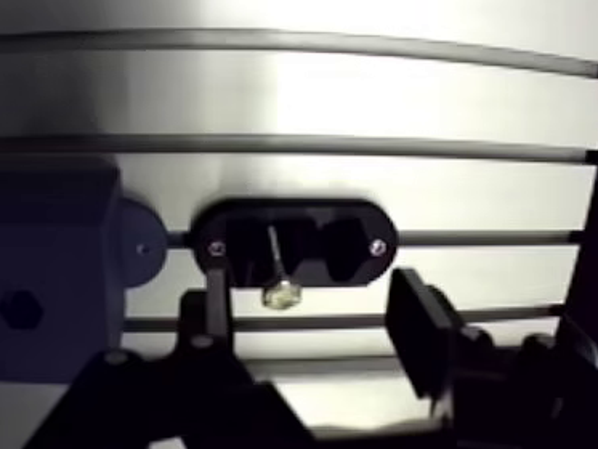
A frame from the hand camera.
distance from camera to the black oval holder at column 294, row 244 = 30 centimetres
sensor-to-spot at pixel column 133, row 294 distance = 31 centimetres
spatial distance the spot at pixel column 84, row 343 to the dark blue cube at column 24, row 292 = 3 centimetres
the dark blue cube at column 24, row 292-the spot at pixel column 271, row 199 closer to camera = The dark blue cube at column 24, row 292
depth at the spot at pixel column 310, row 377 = 34 centimetres
